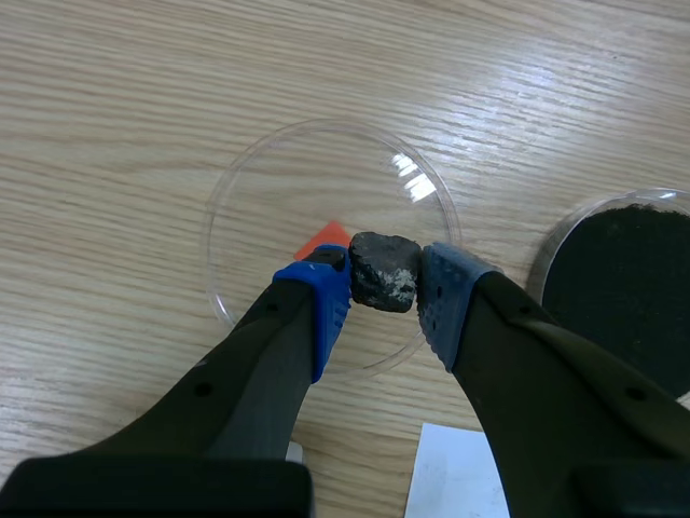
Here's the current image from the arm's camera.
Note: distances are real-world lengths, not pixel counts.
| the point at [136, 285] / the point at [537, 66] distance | 0.175 m. |
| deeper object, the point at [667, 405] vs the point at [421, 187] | The point at [421, 187]. |
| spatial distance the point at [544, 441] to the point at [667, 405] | 0.024 m. |
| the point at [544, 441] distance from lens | 0.086 m. |
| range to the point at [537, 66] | 0.165 m. |
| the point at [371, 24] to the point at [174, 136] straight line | 0.086 m. |
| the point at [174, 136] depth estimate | 0.156 m. |
